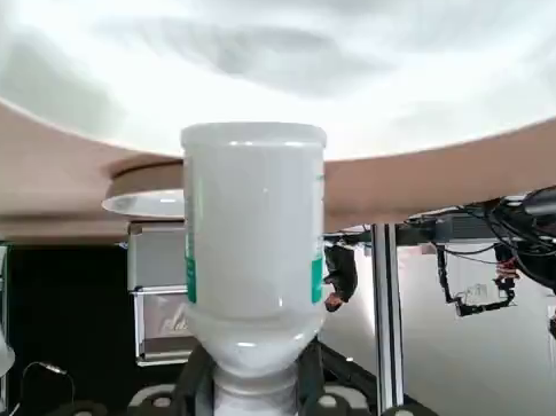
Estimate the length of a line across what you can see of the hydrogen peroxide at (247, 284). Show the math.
True size ≈ 4.0 cm
Opposite edges: (187, 284), (321, 284)
Size in pixels = 321 - 187 = 134 px
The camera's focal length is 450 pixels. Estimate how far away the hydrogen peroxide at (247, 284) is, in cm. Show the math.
Distance from the camera = focal length × true size / size in pixels = 450 × 4.0 / 134 = 13.4 cm
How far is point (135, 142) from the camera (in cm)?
18.2
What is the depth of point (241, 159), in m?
0.121
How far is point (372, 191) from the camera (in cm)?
50.2
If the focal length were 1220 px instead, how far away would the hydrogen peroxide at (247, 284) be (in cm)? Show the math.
Distance from the camera = focal length × true size / size in pixels = 1220 × 4.0 / 134 = 36.4 cm
